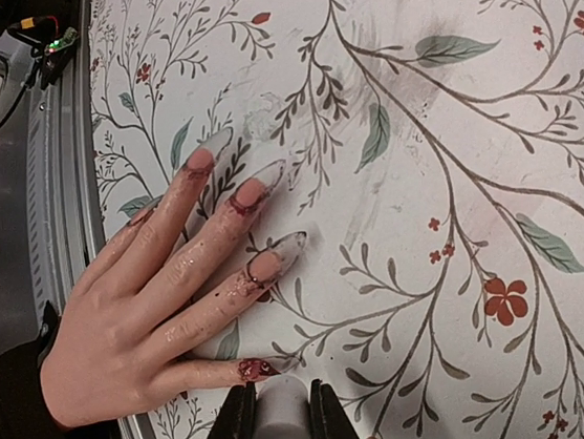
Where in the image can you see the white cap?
(281, 426)

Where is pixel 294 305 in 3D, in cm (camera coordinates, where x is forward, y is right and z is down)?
(13.3, 0.1, 3.2)

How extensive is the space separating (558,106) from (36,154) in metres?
0.408

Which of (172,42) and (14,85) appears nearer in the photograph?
(172,42)

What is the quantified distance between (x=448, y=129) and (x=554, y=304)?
0.219 feet

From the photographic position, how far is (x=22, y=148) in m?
0.333

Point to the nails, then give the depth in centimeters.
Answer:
(260, 182), 13.4 centimeters

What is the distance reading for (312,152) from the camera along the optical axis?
137mm

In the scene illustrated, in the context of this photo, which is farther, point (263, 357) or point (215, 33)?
point (215, 33)

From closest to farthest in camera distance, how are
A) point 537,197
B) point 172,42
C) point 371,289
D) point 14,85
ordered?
point 537,197 → point 371,289 → point 172,42 → point 14,85

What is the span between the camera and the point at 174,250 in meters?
0.162

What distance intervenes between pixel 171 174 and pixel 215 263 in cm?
6.6

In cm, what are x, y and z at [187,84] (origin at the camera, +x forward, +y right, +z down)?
(18.3, -5.8, -7.5)

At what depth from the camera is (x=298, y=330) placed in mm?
130

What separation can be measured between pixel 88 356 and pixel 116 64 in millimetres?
207

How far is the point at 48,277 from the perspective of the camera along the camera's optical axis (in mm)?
245

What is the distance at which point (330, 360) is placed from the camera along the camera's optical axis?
122 mm

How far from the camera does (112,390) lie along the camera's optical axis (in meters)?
0.144

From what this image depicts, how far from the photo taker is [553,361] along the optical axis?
0.084 metres
